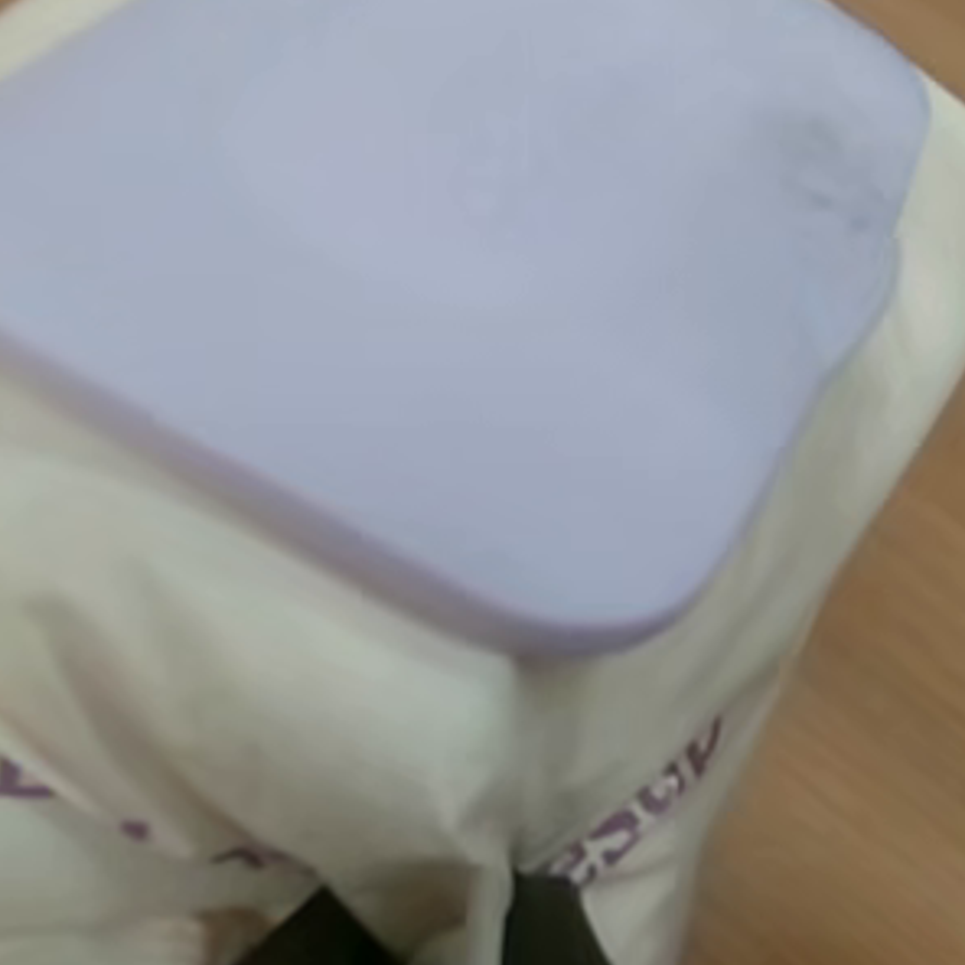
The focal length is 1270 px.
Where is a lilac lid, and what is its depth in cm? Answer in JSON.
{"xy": [458, 220], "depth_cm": 11.1}
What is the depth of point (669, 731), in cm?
11.7
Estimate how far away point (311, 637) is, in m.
0.094
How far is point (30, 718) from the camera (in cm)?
10.2
